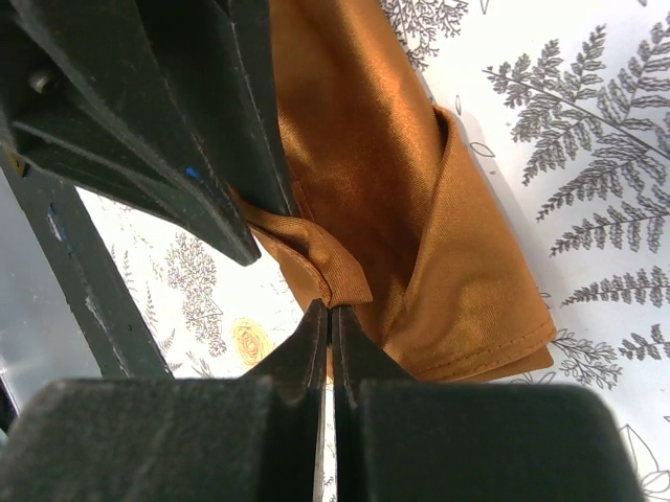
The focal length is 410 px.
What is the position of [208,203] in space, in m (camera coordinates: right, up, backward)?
(-0.037, 0.015, -0.119)

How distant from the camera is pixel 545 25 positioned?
0.12m

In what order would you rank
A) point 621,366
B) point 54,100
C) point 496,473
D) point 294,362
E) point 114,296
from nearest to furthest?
point 496,473 → point 294,362 → point 54,100 → point 621,366 → point 114,296

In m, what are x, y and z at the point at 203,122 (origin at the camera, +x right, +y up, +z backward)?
(-0.042, 0.042, -0.129)

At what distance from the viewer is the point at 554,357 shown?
0.15 metres

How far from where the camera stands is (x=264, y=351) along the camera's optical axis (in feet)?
0.80

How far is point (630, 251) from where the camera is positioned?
12.5 centimetres

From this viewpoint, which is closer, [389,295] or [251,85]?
[251,85]

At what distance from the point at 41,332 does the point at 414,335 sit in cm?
52.0

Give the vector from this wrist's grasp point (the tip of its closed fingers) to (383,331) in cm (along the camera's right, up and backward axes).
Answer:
(2.0, -1.0, -1.1)

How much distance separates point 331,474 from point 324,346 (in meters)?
0.03

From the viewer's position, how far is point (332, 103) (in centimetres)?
16.6

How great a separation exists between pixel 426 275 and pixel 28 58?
0.403ft

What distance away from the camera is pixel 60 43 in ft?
0.23

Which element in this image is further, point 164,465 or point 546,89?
point 546,89

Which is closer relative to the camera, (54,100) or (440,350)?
(54,100)

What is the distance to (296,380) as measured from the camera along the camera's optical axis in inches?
3.06

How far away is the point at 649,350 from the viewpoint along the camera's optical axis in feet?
0.42

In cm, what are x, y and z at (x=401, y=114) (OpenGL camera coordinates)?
(2.3, 4.9, -14.3)

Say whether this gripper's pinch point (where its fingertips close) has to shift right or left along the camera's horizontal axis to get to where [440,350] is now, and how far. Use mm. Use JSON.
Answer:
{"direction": "right", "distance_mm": 39}

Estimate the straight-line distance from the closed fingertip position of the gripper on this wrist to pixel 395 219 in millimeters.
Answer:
43

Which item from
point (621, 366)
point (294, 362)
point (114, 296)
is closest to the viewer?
point (294, 362)

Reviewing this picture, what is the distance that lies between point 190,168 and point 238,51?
0.107 feet

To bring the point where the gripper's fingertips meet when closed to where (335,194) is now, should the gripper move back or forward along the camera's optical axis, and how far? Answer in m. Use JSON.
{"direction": "forward", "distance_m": 0.025}

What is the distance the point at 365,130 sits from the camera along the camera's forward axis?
15.9cm

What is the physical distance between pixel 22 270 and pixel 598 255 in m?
0.57

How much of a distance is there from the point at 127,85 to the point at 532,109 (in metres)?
0.12
